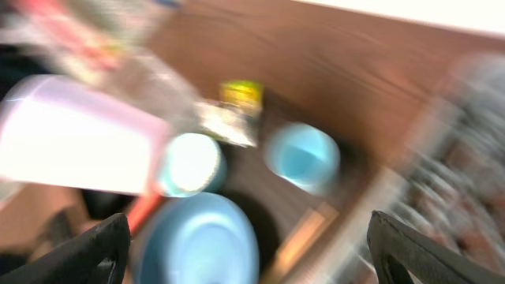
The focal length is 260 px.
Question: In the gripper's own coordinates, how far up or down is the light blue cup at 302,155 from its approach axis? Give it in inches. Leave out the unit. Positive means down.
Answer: 4

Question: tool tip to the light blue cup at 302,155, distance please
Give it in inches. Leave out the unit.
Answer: 10

